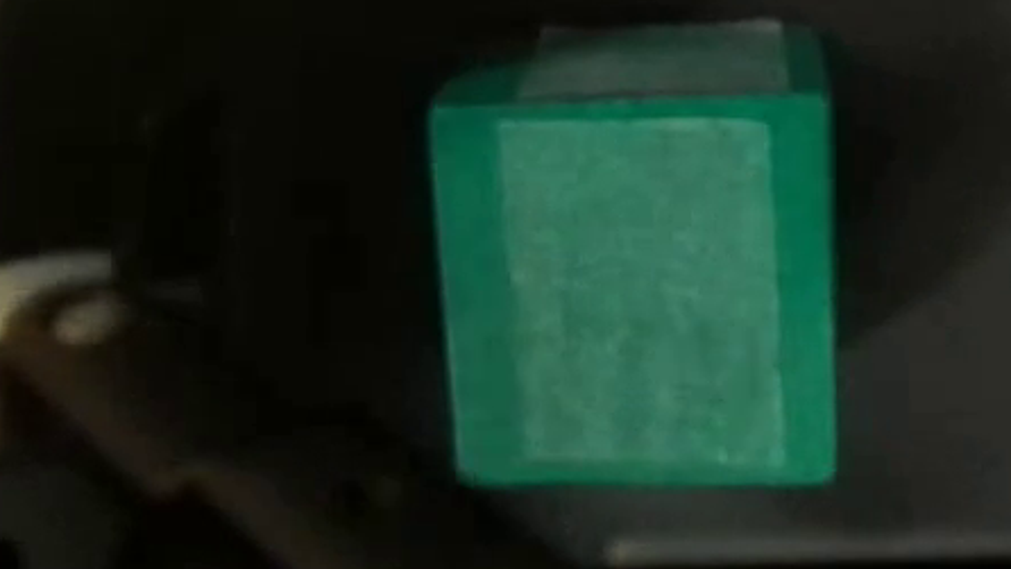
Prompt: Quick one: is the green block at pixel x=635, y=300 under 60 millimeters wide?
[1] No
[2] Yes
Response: [2] Yes

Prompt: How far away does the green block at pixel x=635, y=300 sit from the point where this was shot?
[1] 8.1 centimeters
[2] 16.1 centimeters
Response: [2] 16.1 centimeters

